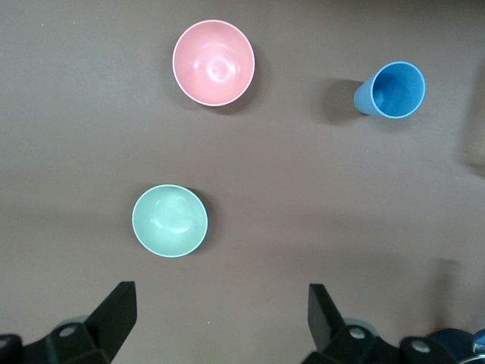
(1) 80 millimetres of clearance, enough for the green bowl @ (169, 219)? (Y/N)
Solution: N.
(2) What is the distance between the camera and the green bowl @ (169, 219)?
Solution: 57.4 centimetres.
